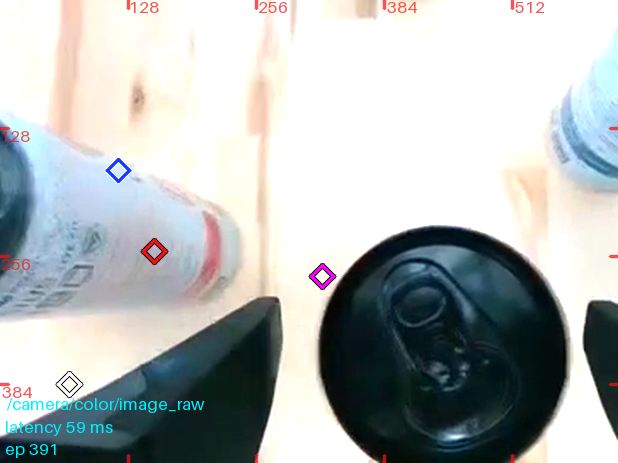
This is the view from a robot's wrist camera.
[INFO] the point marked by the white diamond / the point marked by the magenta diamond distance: 14.0 cm
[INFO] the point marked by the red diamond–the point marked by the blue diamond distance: 3.0 cm
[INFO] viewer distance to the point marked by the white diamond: 29.7 cm
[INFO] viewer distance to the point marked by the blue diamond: 18.3 cm
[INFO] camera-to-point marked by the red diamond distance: 19.5 cm
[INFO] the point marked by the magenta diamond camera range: 27.8 cm
